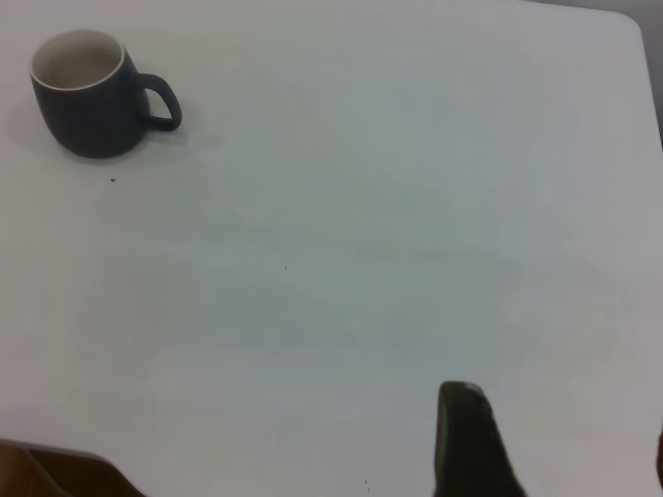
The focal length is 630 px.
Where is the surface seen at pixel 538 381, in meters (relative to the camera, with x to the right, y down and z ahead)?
(0.161, 0.097, 0.482)

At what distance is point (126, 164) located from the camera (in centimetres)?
59.2

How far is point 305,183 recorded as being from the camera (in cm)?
58.2

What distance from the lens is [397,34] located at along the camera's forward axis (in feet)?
2.266

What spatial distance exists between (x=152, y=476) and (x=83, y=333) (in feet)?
0.426

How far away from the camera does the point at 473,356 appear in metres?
0.492

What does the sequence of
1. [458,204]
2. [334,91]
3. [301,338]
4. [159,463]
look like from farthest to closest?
[334,91], [458,204], [301,338], [159,463]

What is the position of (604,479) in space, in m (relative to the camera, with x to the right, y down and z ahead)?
(0.194, 0.158, 0.444)

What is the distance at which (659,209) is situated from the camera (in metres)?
0.569

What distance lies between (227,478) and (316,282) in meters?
0.169

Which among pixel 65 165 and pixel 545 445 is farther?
pixel 65 165

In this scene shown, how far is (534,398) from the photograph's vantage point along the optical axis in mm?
475

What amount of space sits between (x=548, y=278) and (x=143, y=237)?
347mm

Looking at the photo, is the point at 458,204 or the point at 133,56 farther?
the point at 133,56

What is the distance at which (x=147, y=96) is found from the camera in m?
0.630

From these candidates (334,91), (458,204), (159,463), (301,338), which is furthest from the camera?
(334,91)

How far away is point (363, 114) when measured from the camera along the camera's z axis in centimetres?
62.8

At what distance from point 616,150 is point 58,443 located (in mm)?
545

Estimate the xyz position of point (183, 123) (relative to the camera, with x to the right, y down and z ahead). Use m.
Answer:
(-0.139, -0.128, 0.619)

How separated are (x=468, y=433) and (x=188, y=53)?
25.24 inches

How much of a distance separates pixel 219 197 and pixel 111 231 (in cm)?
9.7

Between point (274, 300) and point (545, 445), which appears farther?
point (274, 300)

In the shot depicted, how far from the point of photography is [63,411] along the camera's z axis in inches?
18.32
